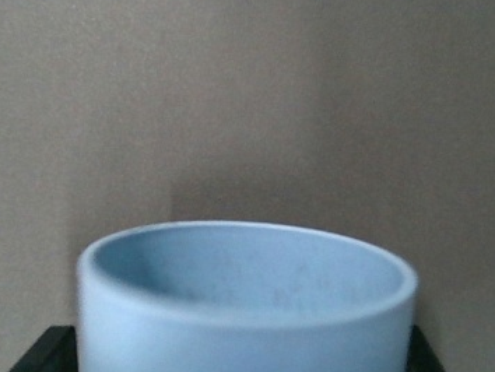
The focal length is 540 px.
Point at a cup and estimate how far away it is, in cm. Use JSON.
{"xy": [245, 344], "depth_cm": 10.2}
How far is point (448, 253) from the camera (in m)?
0.171
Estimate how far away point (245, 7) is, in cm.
17.9
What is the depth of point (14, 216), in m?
0.173
